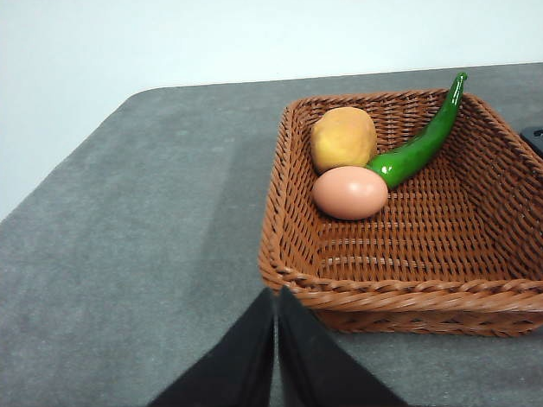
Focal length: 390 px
Q1. Is point <264, 188> nearer than 80 cm to the camera or not? Write 1 for yes and 0 for no.
A1. 1

Q2. Is point <79, 41> nearer than 200 cm to the camera or not? Write 1 for yes and 0 for no.
A2. 1

Q3. Is point <267, 301> nearer than 6 cm to the camera or not? Write 1 for yes and 0 for no.
A3. 0

Q4. Is point <184, 58> nearer than 33 cm to the camera or not? Write 1 for yes and 0 for no.
A4. 0

Q5. Is point <62, 321> nearer than 40 cm to the camera or not? Write 1 for yes and 0 for no.
A5. 1

Q6. Is point <169, 317> nearer than 14 cm to the camera or not? Write 1 for yes and 0 for no.
A6. 0

Q7. From this vantage point, how far off is point <480, 292>?
A7. about 18.8 cm

